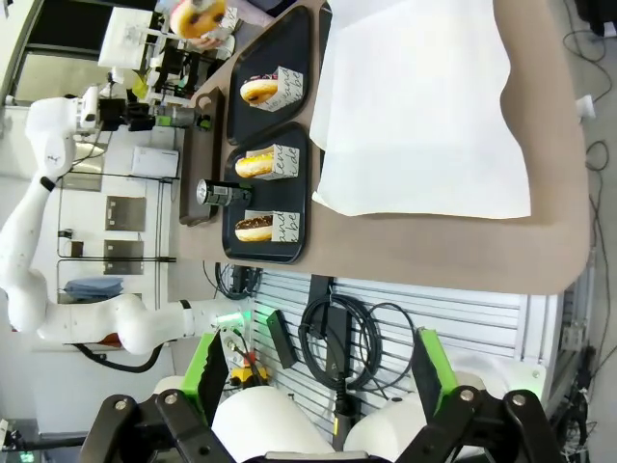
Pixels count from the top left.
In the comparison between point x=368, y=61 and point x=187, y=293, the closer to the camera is point x=368, y=61.
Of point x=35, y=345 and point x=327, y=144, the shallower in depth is point x=327, y=144.
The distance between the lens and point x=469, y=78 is 33.0 cm.
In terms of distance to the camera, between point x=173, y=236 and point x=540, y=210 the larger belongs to point x=173, y=236.
